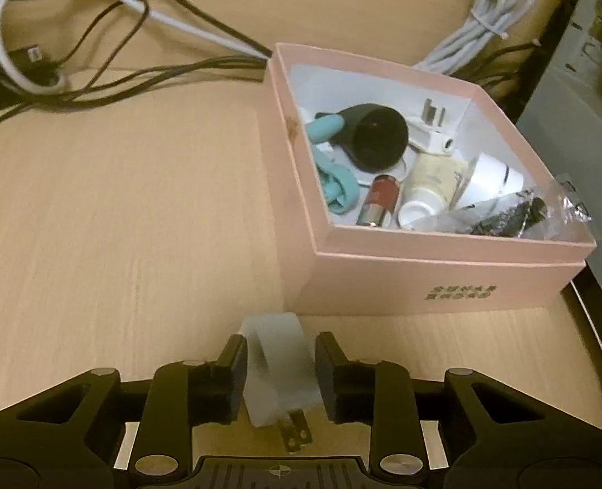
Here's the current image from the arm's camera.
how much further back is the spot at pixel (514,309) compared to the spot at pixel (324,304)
50 millimeters

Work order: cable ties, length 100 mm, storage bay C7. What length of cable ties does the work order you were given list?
100 mm

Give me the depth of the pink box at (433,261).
195 millimeters

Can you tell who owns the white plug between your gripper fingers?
No, the photo can't show that.

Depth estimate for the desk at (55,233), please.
208 millimeters

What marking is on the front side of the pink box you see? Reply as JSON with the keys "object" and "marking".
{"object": "pink box", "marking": "two short lines of printed characters"}

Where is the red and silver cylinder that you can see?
The red and silver cylinder is inside the open pink box.

